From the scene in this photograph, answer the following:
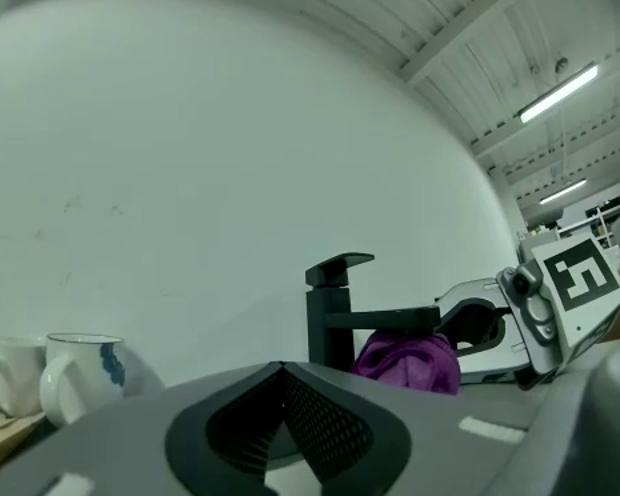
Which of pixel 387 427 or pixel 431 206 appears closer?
pixel 387 427

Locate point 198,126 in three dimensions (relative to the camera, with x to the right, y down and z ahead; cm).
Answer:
(-18.4, -21.5, 28.8)

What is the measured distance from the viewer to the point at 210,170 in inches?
10.80

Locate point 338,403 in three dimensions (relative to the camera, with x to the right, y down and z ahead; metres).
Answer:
(0.012, 0.056, 0.061)

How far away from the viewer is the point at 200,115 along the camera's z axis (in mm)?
298

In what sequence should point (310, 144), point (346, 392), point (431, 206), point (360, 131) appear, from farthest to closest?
point (431, 206)
point (360, 131)
point (310, 144)
point (346, 392)

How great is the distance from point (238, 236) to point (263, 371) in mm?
204

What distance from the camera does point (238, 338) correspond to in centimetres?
22.2

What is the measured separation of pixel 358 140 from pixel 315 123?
5.38 inches

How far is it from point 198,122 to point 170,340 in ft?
1.146

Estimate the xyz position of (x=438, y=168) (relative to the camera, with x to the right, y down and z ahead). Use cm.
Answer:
(58.9, -36.7, 84.2)

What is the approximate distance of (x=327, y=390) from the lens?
7.3cm

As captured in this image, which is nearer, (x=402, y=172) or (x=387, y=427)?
(x=387, y=427)

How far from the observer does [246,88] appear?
1.251 ft

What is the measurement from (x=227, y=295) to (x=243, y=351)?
0.242 feet

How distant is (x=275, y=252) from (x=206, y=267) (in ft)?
0.327

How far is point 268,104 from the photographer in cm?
39.5

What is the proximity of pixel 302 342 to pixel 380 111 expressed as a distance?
0.865 metres

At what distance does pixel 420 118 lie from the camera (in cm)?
104.9

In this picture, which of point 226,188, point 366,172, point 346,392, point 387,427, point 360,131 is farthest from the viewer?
point 360,131

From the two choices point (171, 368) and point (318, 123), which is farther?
point (318, 123)

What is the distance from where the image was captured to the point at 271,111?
0.391 m

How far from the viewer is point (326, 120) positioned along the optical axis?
1.576 feet
